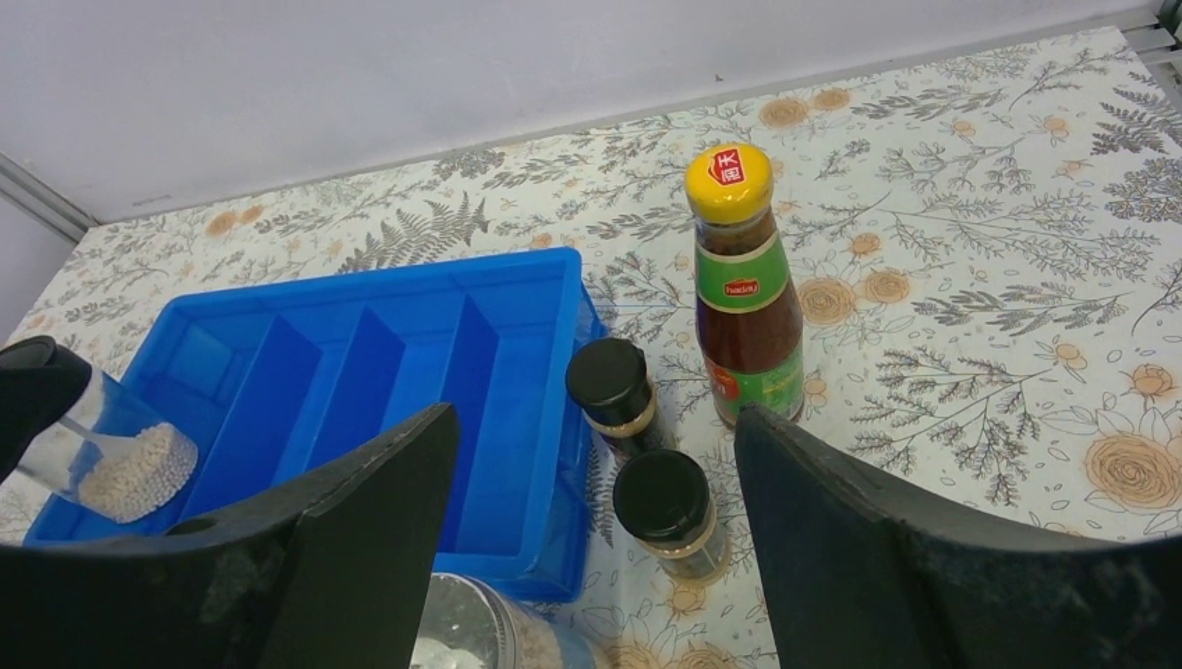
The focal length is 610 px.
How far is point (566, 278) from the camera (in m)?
0.367
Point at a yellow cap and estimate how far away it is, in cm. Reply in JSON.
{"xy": [728, 174], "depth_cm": 22.5}
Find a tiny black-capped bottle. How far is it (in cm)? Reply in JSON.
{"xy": [609, 386], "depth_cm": 28.9}
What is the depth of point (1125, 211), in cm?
37.9
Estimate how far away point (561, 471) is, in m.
0.308
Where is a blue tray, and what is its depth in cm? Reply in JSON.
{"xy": [280, 368], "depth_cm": 46.0}
